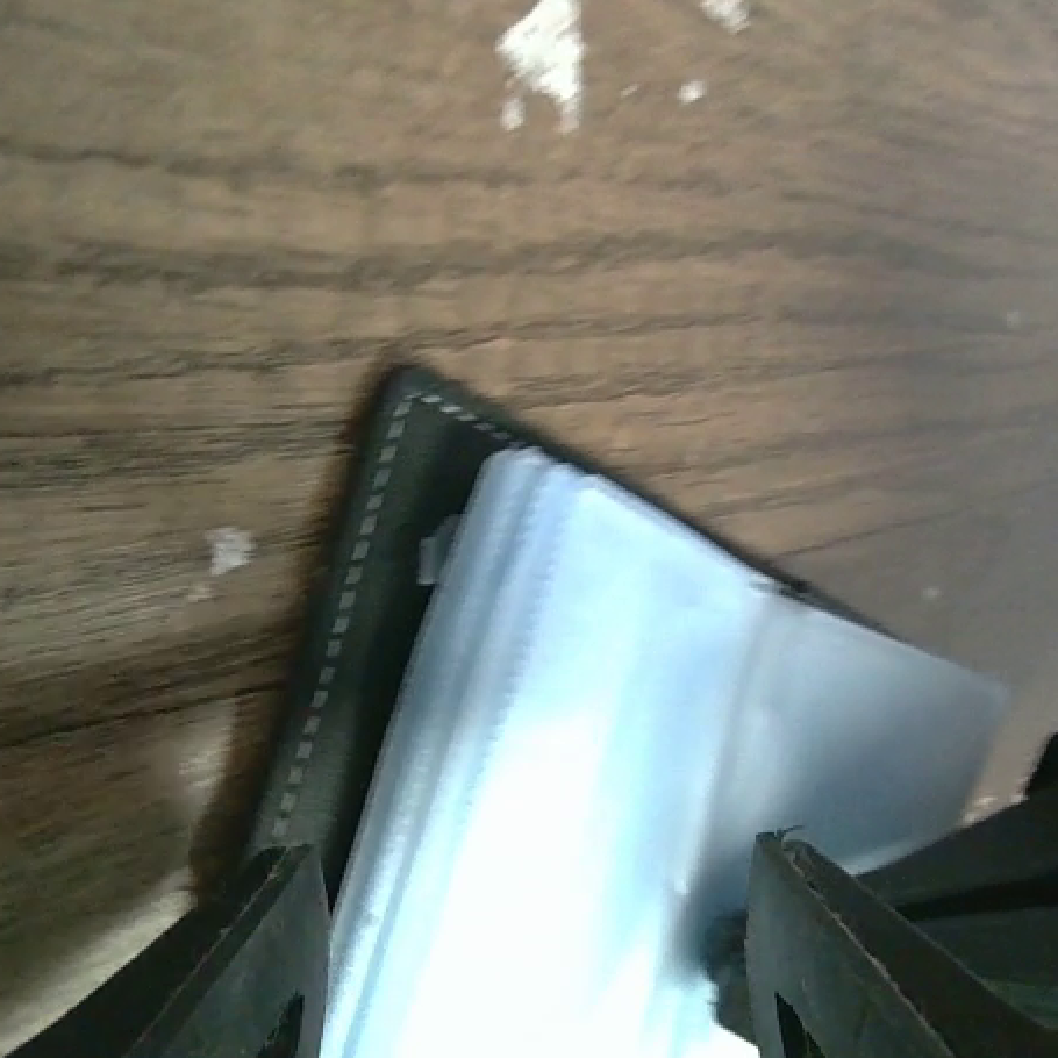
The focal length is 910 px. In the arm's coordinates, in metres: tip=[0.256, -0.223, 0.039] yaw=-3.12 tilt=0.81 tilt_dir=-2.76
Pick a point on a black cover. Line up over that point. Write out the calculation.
Black cover: pixel (426, 435)
Going straight down, the gripper lands at: (384, 815)
Offset right in the picture ≈ 0.009 m
Offset up in the picture ≈ 0.047 m
Picture right, in the arm's axes = (cos(yaw), sin(yaw)) = (cos(-3.12), sin(-3.12)) = (-1.000, -0.022)
Picture up, in the arm's axes = (-sin(yaw), cos(yaw)) = (0.022, -1.000)
Move = offset right * picture right + offset up * picture up = 0.009 * (-1.000, -0.022) + 0.047 * (0.022, -1.000) = (-0.008, -0.047) m
Goal = tip + move = (0.256, -0.223) + (-0.008, -0.047) = (0.248, -0.270) m
Length of the move = sqrt((-0.008)^2 + (-0.047)^2) = 0.048 m
Lined up to begin with (within 0.02 m)? 0.048 >= 0.02, so no
